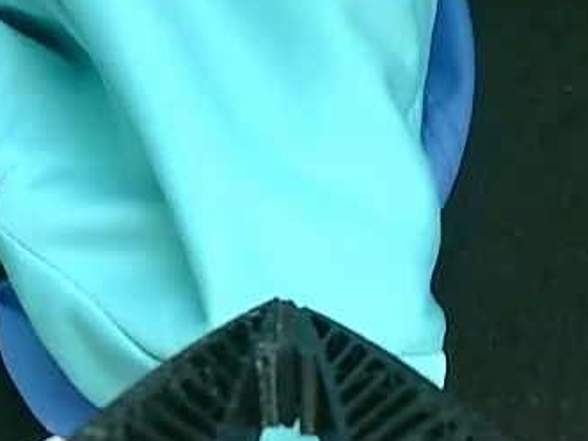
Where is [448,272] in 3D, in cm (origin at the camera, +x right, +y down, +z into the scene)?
(4.6, 1.6, 24.0)

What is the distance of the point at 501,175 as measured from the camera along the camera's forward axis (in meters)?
0.237

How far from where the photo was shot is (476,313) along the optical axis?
0.787 feet

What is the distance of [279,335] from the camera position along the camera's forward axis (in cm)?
12.4

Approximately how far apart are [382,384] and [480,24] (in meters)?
0.154

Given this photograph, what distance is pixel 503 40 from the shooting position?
0.234 m

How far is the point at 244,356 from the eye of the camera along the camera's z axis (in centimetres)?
11.9

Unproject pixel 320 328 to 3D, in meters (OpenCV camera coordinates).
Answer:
(0.004, 0.017, 0.126)

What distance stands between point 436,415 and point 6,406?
7.18 inches

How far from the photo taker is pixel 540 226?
0.777 ft

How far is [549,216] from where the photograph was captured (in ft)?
0.776

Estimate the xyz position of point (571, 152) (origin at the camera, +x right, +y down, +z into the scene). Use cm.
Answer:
(8.2, -2.0, 23.5)

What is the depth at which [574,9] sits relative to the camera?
9.14 inches

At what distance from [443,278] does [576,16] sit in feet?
0.282

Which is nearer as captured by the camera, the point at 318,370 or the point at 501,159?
the point at 318,370

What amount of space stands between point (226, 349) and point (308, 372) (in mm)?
12

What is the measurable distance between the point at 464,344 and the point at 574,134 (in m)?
0.070

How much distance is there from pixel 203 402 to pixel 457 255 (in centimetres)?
14.6

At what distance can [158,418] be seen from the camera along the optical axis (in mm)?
103
